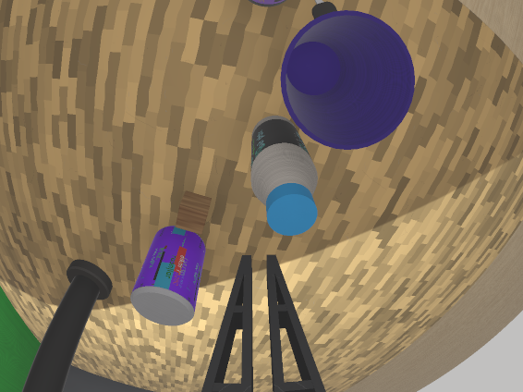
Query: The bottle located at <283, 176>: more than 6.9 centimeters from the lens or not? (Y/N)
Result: Y.
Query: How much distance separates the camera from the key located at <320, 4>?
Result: Relative to the camera, the key located at <320, 4> sits at a depth of 19.6 centimeters.
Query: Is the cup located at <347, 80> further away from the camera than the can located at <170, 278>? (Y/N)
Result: N.
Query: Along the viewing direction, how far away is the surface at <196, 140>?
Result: The distance between the lens and the surface at <196, 140> is 27.0 centimeters.
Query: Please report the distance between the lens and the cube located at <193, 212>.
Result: The cube located at <193, 212> has a depth from the camera of 27.9 centimeters.
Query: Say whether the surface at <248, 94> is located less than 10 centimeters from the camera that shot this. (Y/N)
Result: N.
